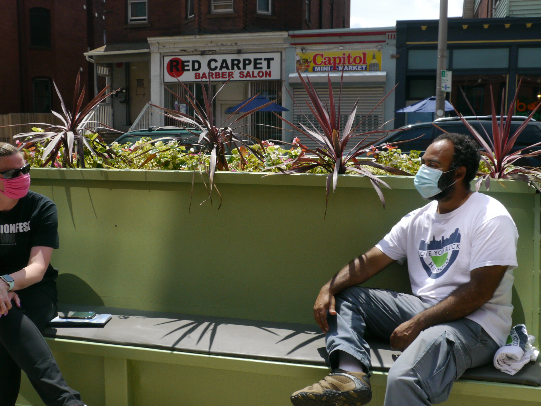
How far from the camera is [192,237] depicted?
3.60 metres

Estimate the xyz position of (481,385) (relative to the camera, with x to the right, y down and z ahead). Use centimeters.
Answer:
(91, 79, 267)

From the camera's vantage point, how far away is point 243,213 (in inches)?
139

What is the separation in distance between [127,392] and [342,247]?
54.8 inches

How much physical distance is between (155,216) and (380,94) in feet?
61.6

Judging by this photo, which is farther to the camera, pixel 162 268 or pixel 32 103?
pixel 32 103

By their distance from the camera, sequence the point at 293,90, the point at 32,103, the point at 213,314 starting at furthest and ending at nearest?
the point at 32,103, the point at 293,90, the point at 213,314

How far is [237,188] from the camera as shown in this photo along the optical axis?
11.5ft

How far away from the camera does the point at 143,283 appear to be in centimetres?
368

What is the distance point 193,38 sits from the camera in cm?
2302

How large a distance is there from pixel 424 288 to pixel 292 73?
1972 centimetres

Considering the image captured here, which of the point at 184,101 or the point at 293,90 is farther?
the point at 293,90

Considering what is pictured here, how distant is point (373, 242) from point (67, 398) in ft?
5.84

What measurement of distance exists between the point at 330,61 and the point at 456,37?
4171 mm

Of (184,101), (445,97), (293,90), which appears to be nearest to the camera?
(184,101)

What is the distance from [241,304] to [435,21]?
1860 cm

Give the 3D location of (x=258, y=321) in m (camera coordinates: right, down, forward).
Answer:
(-0.07, 0.68, 3.47)

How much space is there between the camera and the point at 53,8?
29427mm

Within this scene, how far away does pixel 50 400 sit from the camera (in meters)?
2.87

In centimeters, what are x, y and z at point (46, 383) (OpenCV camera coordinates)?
(-107, 87, 287)

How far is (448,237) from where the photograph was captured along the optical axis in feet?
9.84

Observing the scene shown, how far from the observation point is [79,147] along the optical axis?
3.84 m
